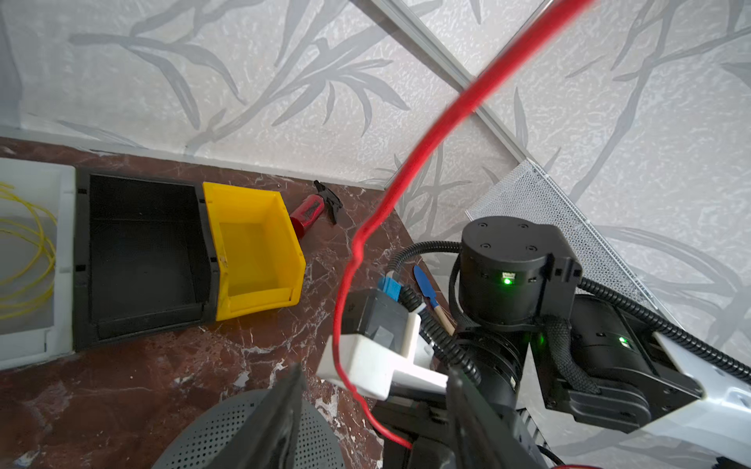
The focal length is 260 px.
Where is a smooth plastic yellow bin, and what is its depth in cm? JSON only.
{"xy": [259, 255], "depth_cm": 46.3}
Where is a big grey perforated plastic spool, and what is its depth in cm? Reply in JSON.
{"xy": [202, 440], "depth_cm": 24.3}
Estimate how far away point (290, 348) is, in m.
0.409
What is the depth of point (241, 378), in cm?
34.8
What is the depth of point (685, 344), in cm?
18.4
